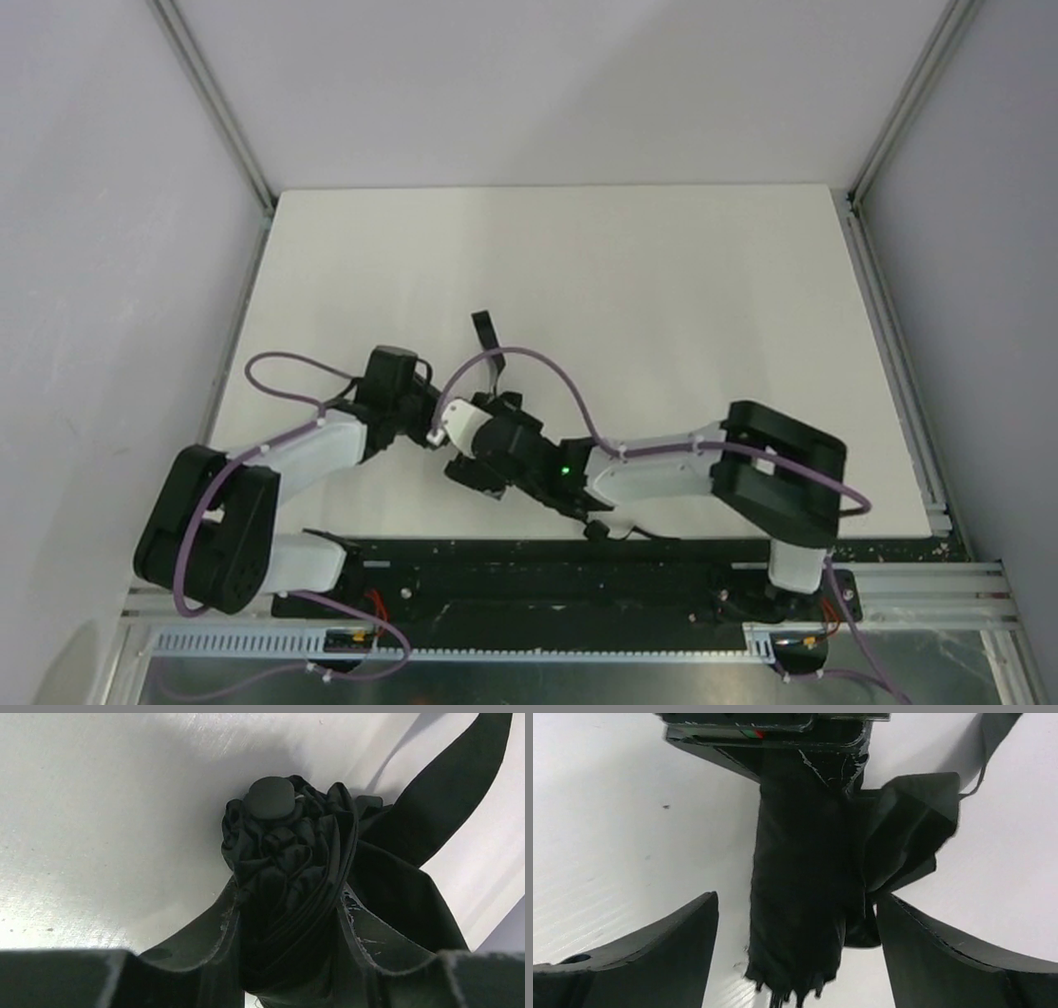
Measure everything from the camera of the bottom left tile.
The black fabric strap at 489,743 sits 17.0cm from the camera.
Relative to the gripper, the black fabric strap at 489,743 is on the right.
